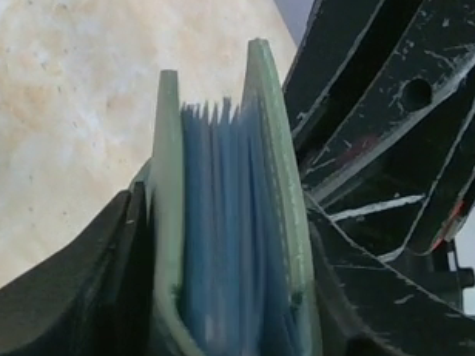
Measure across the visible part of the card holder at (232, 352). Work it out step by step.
Actual size: about 2.3 cm
Edges: (155, 261), (311, 268)
Apparent size = sqrt((311 - 155)^2 + (268 - 261)^2) = 156 px
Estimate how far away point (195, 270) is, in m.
0.099
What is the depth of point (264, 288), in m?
0.097
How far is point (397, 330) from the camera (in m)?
0.072
